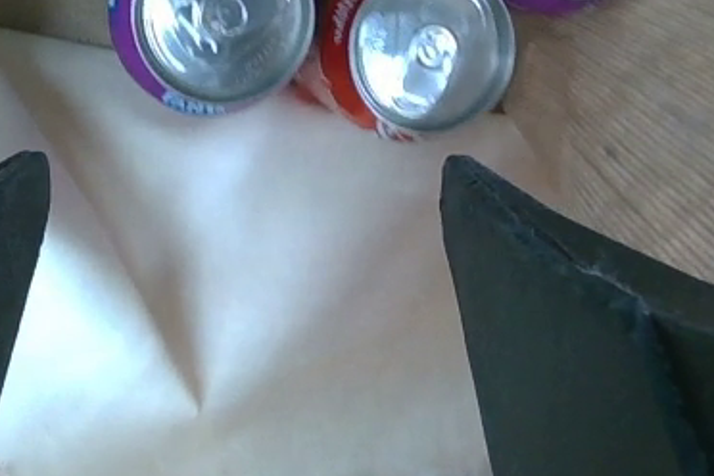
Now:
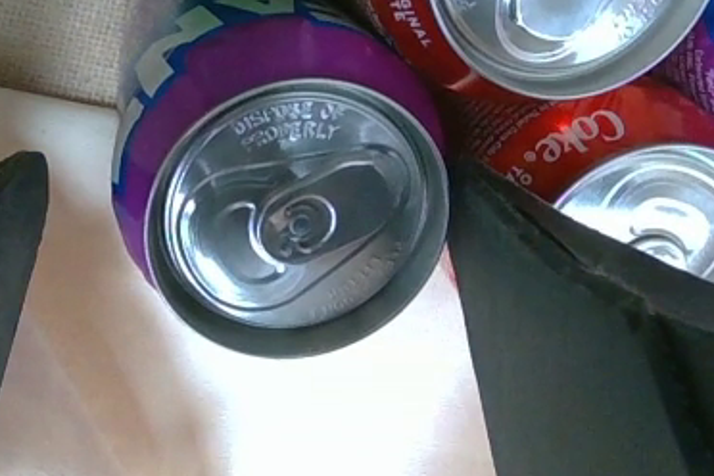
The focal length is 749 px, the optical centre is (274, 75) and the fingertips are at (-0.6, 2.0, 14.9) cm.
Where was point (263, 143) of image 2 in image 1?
out of view
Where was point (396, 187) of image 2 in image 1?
out of view
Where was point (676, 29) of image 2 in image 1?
out of view
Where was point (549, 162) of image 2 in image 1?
out of view
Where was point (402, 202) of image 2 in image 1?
[285, 5]
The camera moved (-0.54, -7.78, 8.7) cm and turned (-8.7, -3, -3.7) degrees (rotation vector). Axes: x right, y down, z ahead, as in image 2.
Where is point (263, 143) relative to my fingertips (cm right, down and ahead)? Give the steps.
In image 1: out of view, so can't triangulate
Depth by eye ≈ 12.4 cm
Right of the camera = (x − centre x) × depth ÷ focal length = (263 − 274) × 12.4 ÷ 749 = -0.2 cm
Down from the camera = (y − centre y) × depth ÷ focal length = (143 − 75) × 12.4 ÷ 749 = 1.1 cm
Offset = (right, down, depth) − fingertips = (-0.2, 1.1, 12.4) − (-0.6, 2.0, 14.9) = (0.4, -0.9, -2.5) cm
Between the fingers? no
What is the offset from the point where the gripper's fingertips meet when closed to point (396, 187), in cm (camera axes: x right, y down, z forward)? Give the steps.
In image 1: out of view, so can't triangulate
Depth by eye ≈ 12.9 cm
Right of the camera = (x − centre x) × depth ÷ focal length = (396 − 274) × 12.9 ÷ 749 = 2.1 cm
Down from the camera = (y − centre y) × depth ÷ focal length = (187 − 75) × 12.9 ÷ 749 = 1.9 cm
Offset = (right, down, depth) − fingertips = (2.1, 1.9, 12.9) − (-0.6, 2.0, 14.9) = (2.7, -0.1, -2.0) cm
Between the fingers? maybe
